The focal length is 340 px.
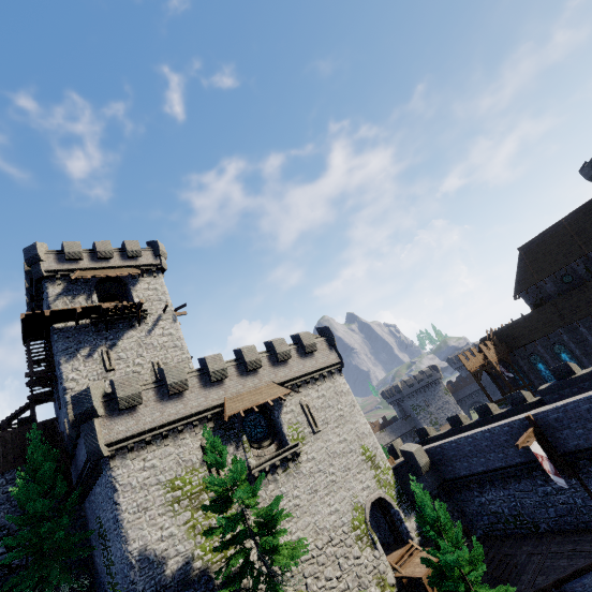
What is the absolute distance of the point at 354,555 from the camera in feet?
75.4

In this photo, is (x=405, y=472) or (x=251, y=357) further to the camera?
(x=405, y=472)

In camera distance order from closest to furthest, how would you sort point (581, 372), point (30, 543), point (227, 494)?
point (227, 494), point (30, 543), point (581, 372)

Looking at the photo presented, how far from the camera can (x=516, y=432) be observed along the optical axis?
80.5 ft

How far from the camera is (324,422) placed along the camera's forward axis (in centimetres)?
2775

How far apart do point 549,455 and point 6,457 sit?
39.0m

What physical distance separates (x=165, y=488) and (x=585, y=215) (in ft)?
177

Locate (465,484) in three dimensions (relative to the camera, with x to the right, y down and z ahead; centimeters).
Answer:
(1314, 1465, 2788)

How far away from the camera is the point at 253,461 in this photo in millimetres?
22934

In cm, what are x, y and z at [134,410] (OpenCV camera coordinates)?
(-984, 692, 2067)

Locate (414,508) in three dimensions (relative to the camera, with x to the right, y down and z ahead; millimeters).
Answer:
(9184, 16685, 27962)

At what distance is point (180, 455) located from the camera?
69.1 ft

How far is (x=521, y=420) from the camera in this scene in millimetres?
24191

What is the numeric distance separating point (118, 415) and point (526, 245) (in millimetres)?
53858

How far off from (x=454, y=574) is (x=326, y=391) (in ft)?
45.8

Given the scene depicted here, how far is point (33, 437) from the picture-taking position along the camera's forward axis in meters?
24.0

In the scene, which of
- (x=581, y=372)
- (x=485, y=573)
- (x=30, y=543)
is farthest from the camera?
(x=581, y=372)

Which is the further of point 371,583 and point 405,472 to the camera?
point 405,472

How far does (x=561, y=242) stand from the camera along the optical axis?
45263mm

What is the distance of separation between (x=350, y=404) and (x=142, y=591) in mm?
18525

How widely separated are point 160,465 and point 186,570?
526 centimetres

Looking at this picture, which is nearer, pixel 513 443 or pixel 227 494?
pixel 227 494

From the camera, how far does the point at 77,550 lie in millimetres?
21284
